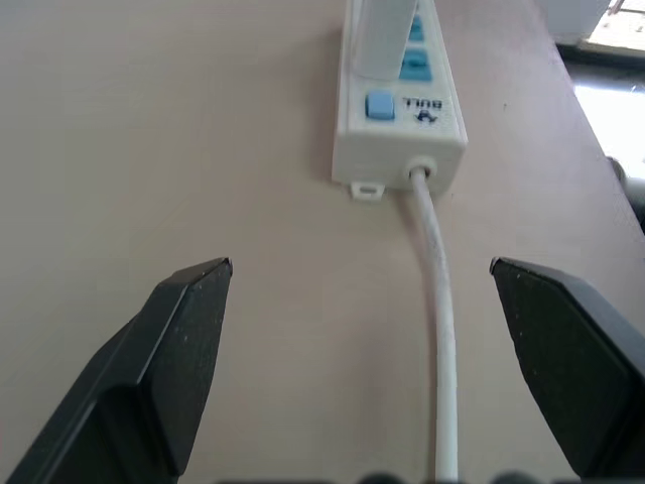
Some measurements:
[request] In this picture, how far from the camera is the spot at <307, 194> (centimetres)? Number only.
[reply] 19.9
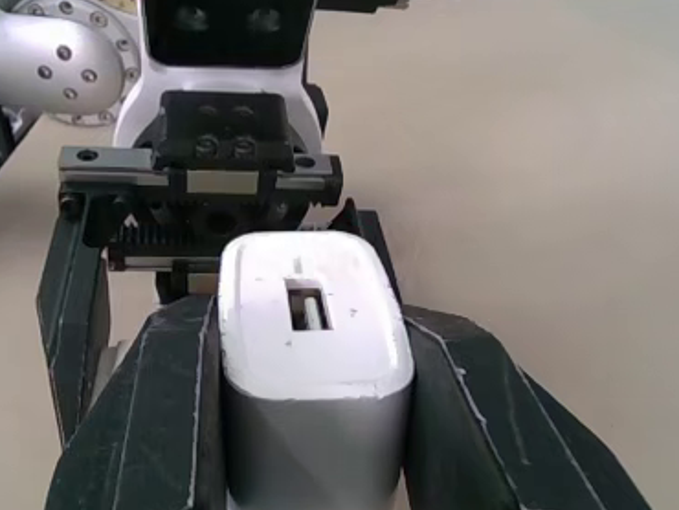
[request] In this picture, how far from the camera is the spot at <241, 70> (centimetres)? Number only.
[reply] 19.6
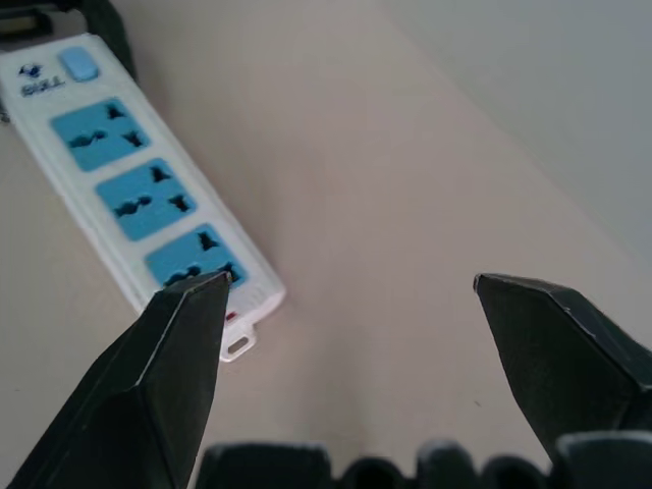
[request] In this picture, how far from the camera is the spot at <276, 277> (centimetres)? Number only.
[reply] 20.2
